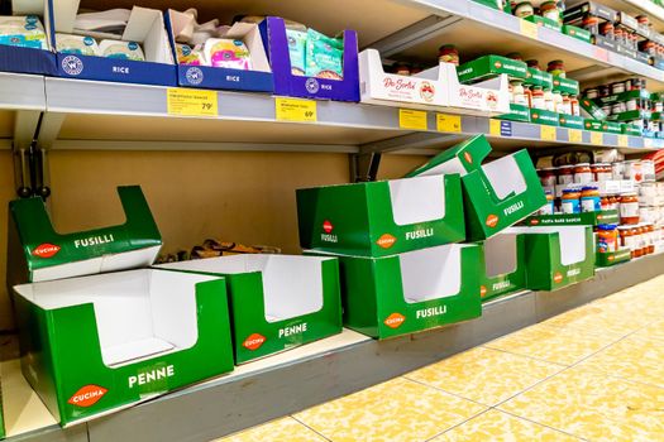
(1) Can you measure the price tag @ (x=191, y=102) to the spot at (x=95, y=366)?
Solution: around 15.0 inches
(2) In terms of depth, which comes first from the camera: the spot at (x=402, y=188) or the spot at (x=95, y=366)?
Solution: the spot at (x=95, y=366)
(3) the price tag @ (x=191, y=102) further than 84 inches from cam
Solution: no
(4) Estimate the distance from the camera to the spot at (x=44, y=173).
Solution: around 45.0 inches
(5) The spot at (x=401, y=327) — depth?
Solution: around 39.2 inches
